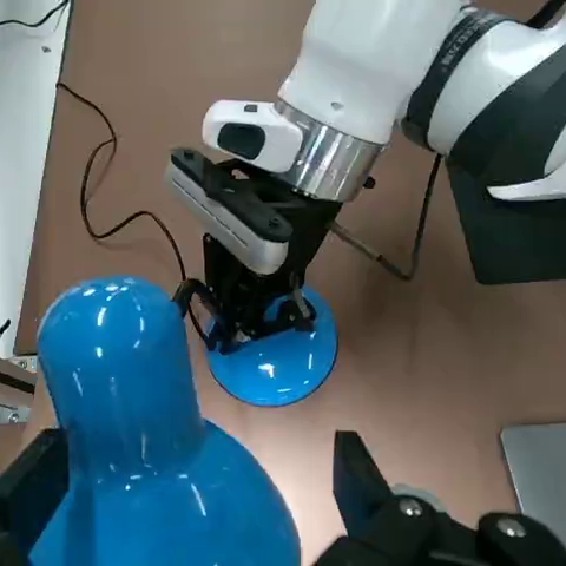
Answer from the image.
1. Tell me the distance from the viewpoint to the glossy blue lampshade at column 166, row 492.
0.15 metres.
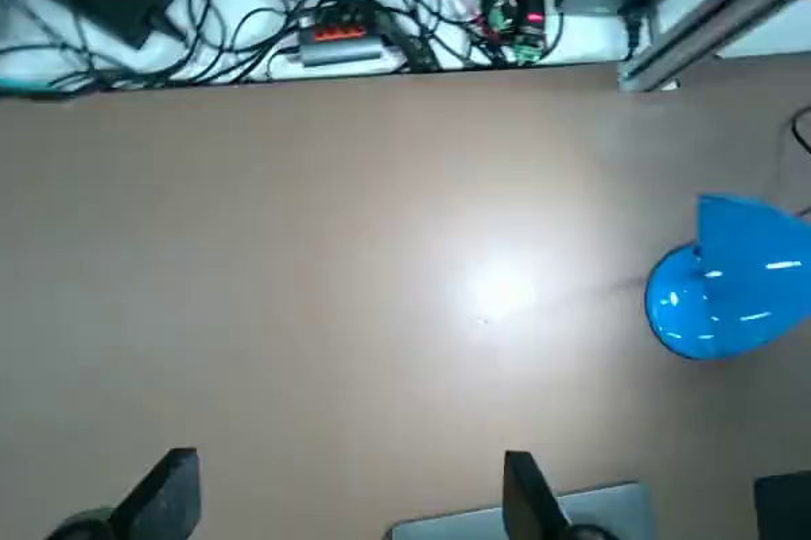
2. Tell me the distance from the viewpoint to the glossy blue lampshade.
0.34 metres.
